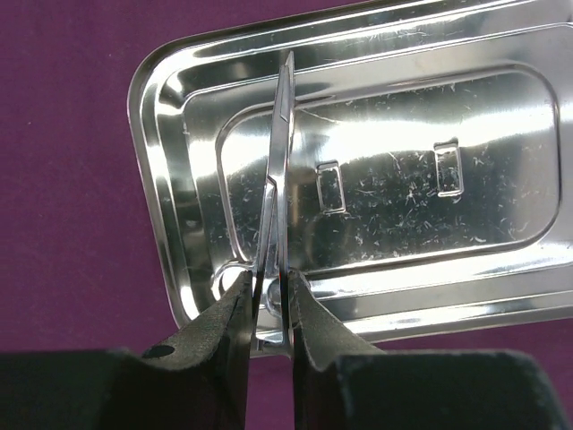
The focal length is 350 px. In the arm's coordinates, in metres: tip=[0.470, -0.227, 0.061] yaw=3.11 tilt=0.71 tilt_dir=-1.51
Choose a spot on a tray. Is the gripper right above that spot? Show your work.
Tray: at (403, 206)
Where the gripper would land: (276, 266)
Error right in the image: about 0.063 m
Error up in the image: about 0.027 m
Image right, in the arm's axes = (cos(yaw), sin(yaw)) = (cos(3.11), sin(3.11)) = (-1.000, 0.032)
Image up, in the arm's axes = (-sin(yaw), cos(yaw)) = (-0.032, -1.000)
Move = error right * image right + error up * image up = 0.063 * (-1.000, 0.032) + 0.027 * (-0.032, -1.000) = (-0.064, -0.025) m
Target = tip + move = (0.470, -0.227) + (-0.064, -0.025) = (0.406, -0.252) m
Length of the move = sqrt((-0.064)^2 + (-0.025)^2) = 0.069 m
Lined up (within 0.02 m)? 0.069 >= 0.02, so no
